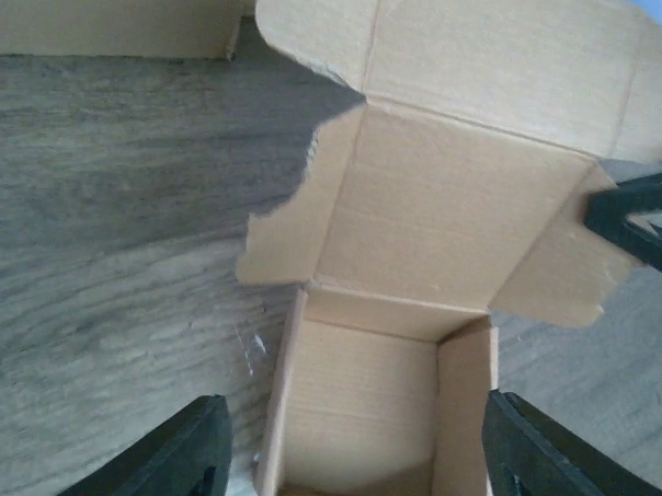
Moving the cardboard lid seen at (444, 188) the least distance sideways to touch a side border, which border, left or right, would it touch?
Right.
To get the cardboard lid out of the picture by the longest sideways route, do I slide it right or left?
Left.
